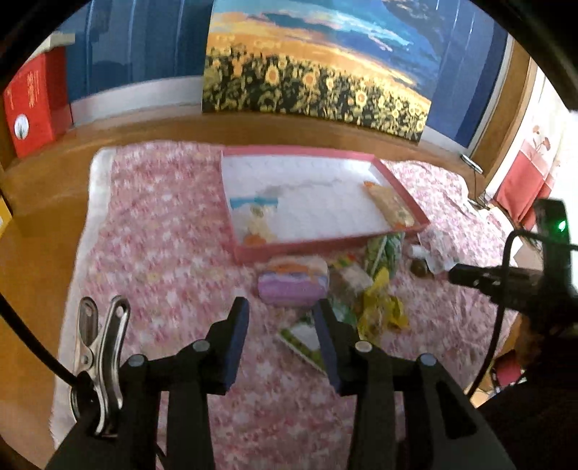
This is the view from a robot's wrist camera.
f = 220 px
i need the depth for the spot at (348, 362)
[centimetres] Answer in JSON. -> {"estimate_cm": 7.1}
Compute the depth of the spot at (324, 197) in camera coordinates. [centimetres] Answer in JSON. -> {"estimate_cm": 30.0}
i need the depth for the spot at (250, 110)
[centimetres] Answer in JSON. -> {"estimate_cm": 29.7}
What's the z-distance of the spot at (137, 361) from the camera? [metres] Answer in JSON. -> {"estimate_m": 0.062}
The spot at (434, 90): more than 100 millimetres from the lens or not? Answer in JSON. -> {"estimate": true}
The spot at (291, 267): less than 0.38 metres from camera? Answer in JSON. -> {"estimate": true}
